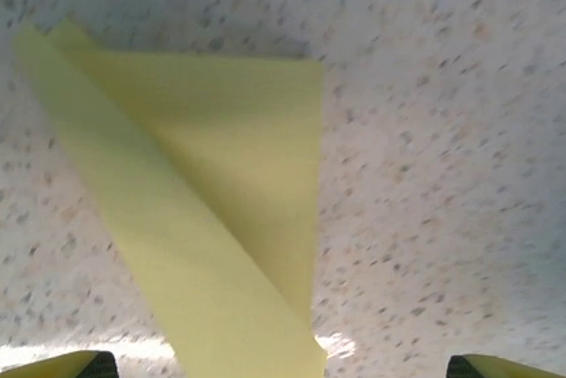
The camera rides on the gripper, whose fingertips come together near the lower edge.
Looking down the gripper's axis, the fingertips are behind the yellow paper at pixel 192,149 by 7.4 cm.
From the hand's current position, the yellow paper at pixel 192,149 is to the left.
